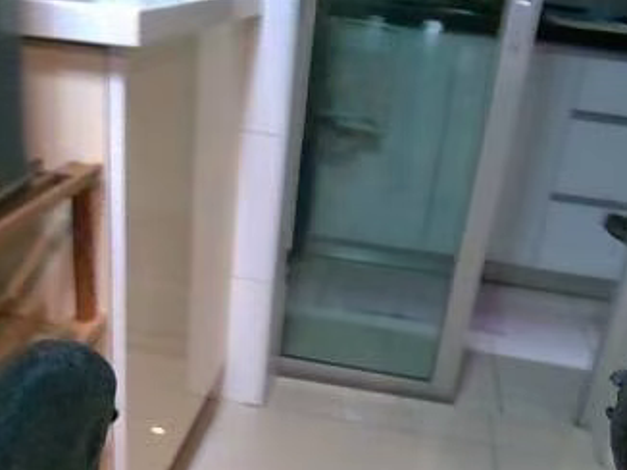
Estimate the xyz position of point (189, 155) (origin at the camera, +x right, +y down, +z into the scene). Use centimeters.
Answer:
(-16.5, -10.3, 104.2)

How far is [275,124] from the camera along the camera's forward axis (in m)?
1.288

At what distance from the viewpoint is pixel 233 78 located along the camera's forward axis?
1190 millimetres

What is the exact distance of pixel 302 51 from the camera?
1313 mm

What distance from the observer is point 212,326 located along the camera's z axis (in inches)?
50.14

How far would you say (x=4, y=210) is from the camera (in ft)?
2.236

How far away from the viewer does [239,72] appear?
121.0 cm

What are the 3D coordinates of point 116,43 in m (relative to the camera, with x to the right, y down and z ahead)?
(-0.196, -0.187, 0.789)

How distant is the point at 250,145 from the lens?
4.260 feet

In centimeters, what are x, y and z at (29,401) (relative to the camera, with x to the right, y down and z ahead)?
(-2.9, 1.7, 7.7)

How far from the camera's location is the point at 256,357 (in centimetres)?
141.7

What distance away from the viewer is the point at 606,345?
143.4 cm
